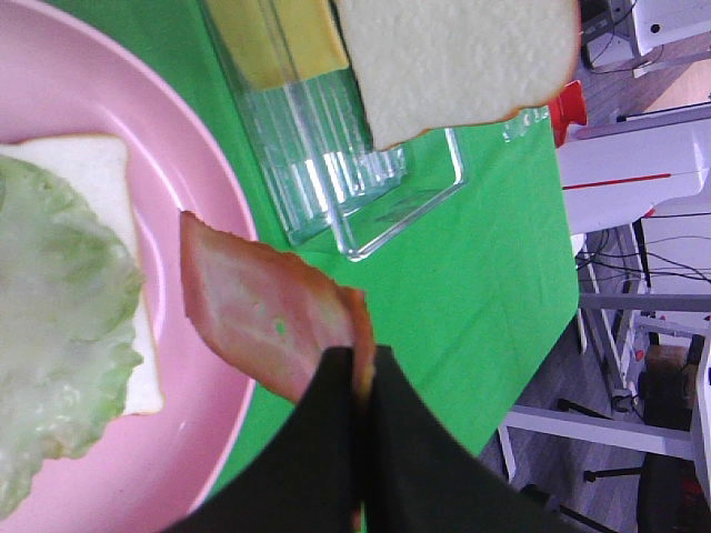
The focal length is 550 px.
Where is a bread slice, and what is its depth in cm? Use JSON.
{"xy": [436, 63], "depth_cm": 31.9}
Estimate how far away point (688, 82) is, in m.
3.777
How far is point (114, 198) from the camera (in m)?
0.204
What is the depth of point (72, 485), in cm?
20.3
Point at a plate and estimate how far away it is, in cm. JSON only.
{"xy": [70, 80], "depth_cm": 20.2}
